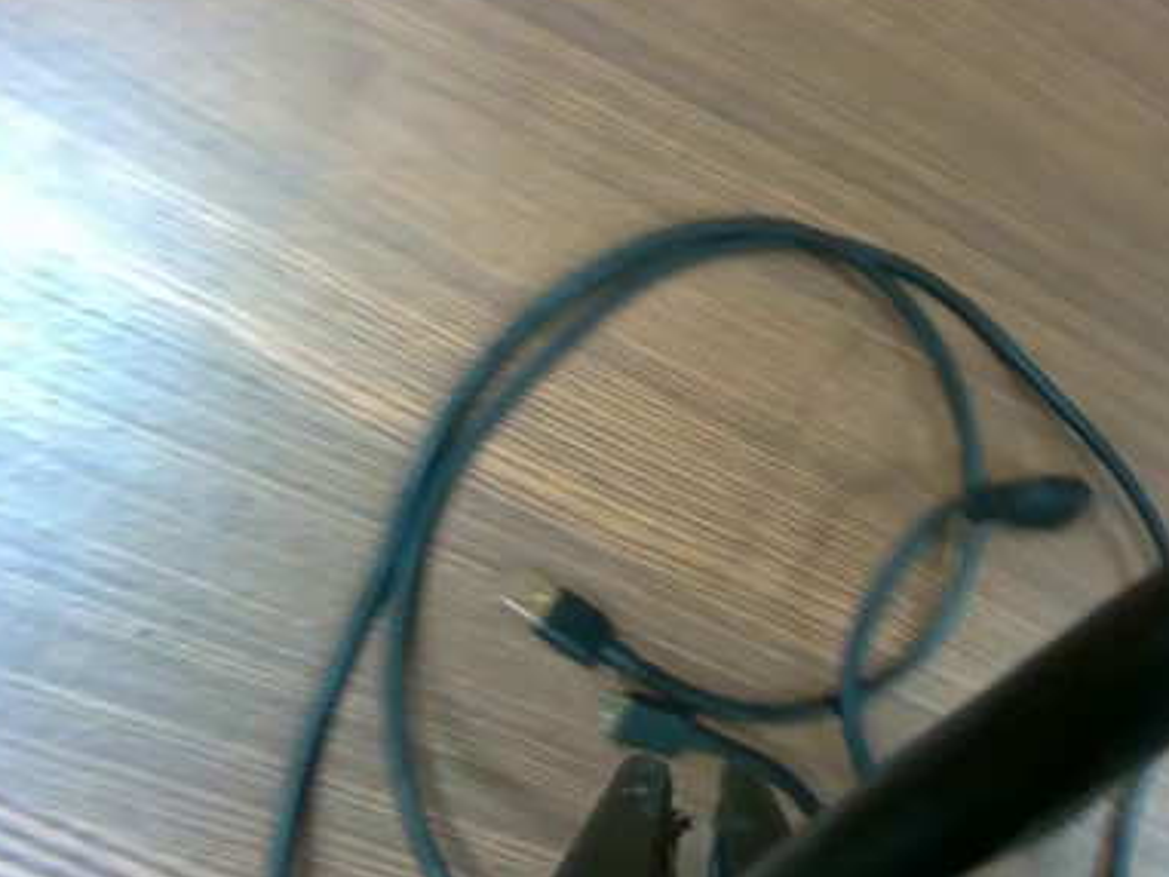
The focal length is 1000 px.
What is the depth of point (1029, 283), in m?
0.35
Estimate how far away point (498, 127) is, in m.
0.30
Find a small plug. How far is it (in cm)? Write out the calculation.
Pixel: (569, 624)
Edges: (523, 593), (605, 647)
Span in pixels = sqrt((605 - 523)^2 + (647 - 593)^2) = 98 px
Actual span ≈ 2.8 cm
Depth = focal length * actual span / span in pixels = 1000 * 2.8 / 98 = 28.6 cm
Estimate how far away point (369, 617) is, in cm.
26.9
